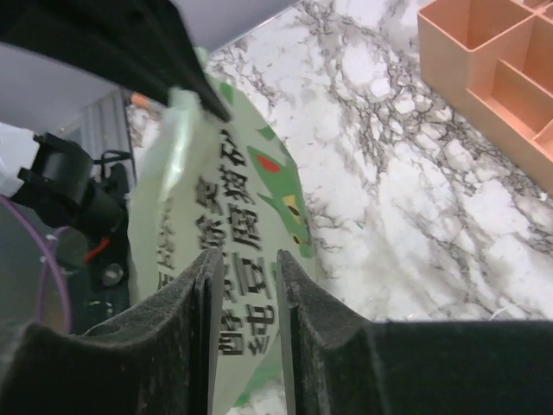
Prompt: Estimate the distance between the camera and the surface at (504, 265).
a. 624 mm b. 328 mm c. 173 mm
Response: b.

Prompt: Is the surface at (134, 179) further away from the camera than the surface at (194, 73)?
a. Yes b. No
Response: a.

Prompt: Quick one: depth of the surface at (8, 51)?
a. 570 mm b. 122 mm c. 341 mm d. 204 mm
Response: a.

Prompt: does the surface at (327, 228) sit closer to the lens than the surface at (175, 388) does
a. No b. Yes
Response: a.

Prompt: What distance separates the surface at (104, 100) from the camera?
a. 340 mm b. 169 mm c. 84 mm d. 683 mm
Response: d.

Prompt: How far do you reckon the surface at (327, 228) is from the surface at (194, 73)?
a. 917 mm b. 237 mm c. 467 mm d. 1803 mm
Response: b.

